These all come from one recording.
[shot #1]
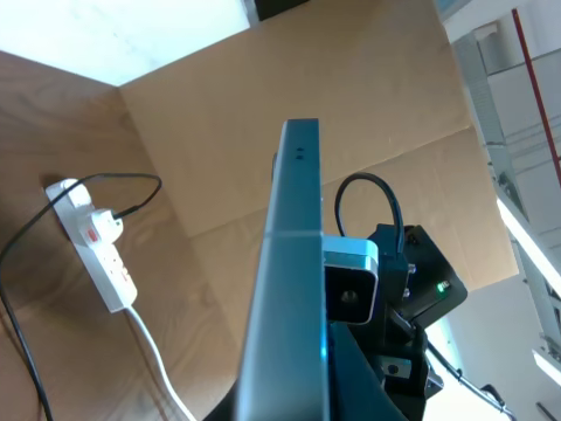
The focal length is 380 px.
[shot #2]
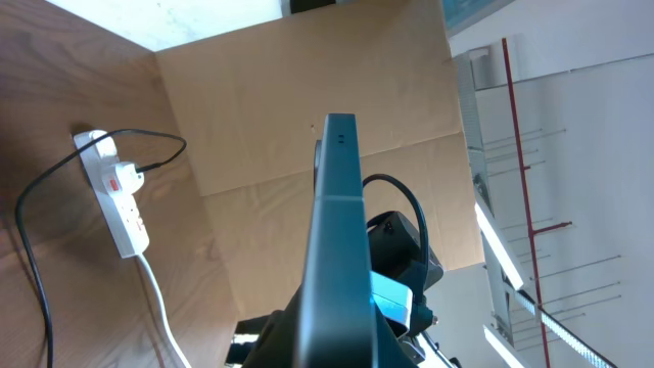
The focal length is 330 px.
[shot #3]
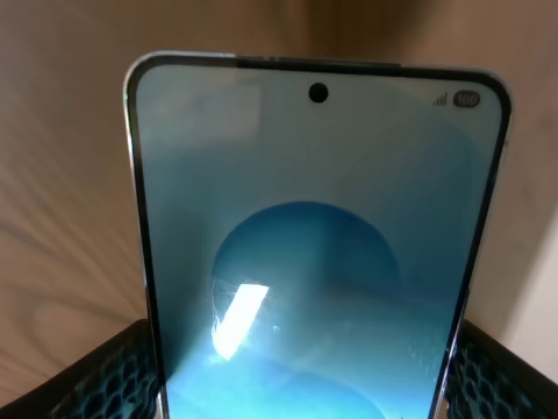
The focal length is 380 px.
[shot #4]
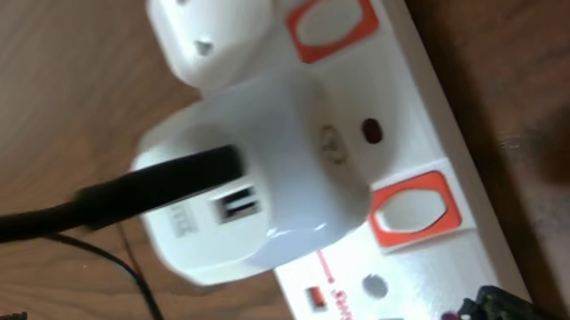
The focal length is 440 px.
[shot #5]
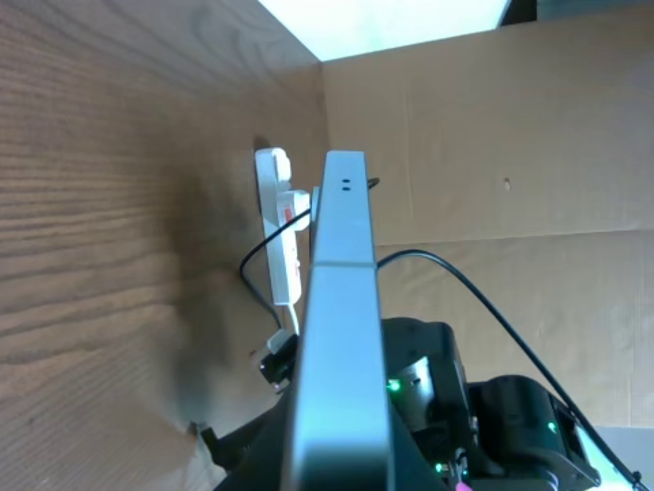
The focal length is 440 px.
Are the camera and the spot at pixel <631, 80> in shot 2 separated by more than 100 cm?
yes

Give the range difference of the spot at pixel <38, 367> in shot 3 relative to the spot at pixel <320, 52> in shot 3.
approx. 7.5 cm

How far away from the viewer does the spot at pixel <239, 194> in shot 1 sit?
approx. 97.2 cm

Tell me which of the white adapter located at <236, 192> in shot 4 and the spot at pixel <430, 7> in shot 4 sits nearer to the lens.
the white adapter located at <236, 192> in shot 4

